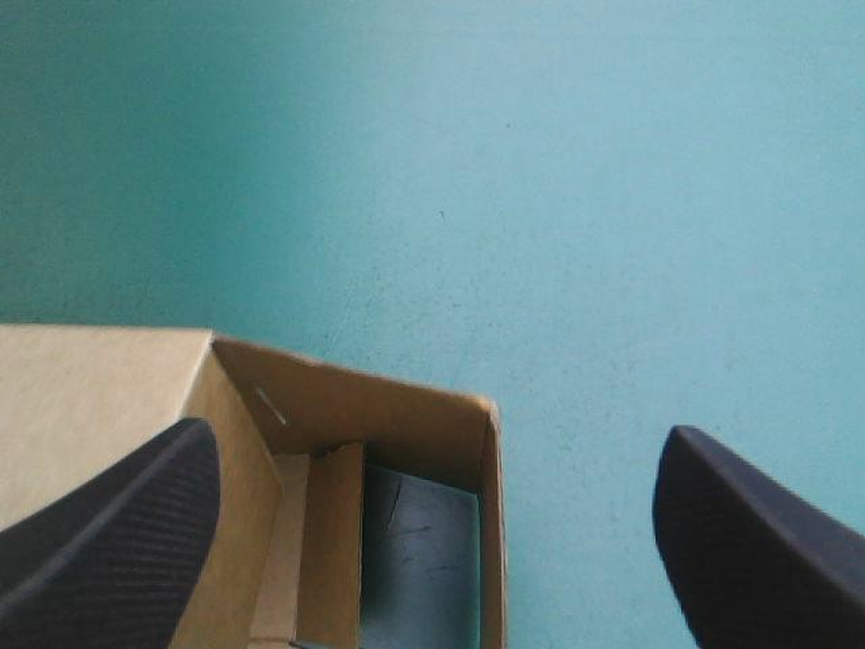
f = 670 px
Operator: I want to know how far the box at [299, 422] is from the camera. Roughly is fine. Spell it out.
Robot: thirty-five centimetres
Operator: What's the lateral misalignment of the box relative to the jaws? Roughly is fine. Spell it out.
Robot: left: seven centimetres
